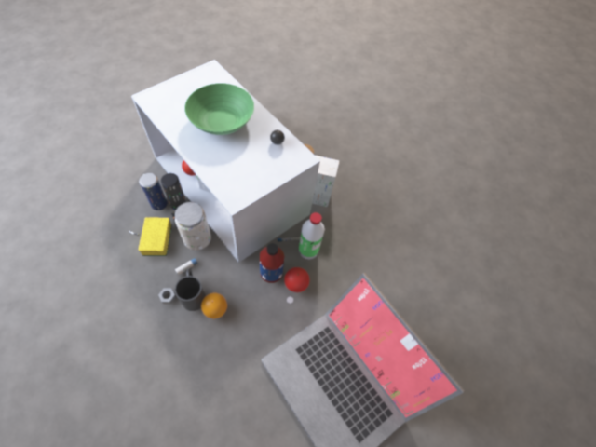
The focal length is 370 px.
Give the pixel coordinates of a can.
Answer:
(154,191)

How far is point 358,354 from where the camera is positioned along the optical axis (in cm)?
97.9

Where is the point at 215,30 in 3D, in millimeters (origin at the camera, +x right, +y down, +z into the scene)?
(-376, -877, 1676)

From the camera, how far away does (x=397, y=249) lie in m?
1.172

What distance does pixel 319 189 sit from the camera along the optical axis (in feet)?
3.807

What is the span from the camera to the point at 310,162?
0.974 meters

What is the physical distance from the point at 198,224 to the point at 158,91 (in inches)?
16.27

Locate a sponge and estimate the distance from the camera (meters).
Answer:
(155,237), 1.082 meters

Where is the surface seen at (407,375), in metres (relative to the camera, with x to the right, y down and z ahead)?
(0.258, 0.361, 0.880)

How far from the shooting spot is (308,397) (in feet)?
3.026

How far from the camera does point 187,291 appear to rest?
104.3 cm

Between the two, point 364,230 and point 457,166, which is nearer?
point 364,230

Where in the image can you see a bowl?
[219, 108]

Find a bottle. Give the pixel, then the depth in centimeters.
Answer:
(311, 237), 101.2 centimeters

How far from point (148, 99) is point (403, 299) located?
938 millimetres

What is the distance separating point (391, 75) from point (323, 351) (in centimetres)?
119.8

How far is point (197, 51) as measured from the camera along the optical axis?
1590mm

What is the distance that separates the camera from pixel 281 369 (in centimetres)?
95.0

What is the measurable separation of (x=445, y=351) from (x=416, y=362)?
0.215 m

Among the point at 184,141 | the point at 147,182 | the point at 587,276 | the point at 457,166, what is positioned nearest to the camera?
the point at 184,141

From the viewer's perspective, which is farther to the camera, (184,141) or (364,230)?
(364,230)
